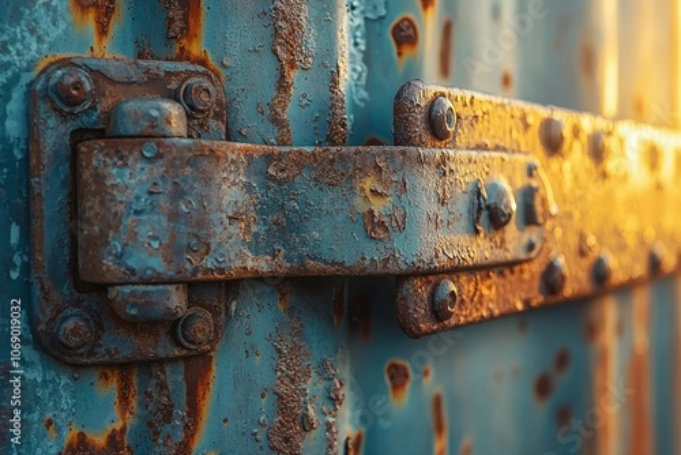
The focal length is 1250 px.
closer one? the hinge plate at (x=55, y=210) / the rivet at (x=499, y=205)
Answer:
The hinge plate is in front.
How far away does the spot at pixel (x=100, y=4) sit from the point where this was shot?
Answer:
It's 46.4 cm away.
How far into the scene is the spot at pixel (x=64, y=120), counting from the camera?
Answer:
Close to 45.6 cm.
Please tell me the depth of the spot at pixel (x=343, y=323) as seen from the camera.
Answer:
About 52.5 cm from the camera.
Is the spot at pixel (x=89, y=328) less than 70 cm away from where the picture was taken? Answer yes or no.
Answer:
Yes
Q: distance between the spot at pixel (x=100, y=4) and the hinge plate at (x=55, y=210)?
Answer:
Roughly 7.9 cm.
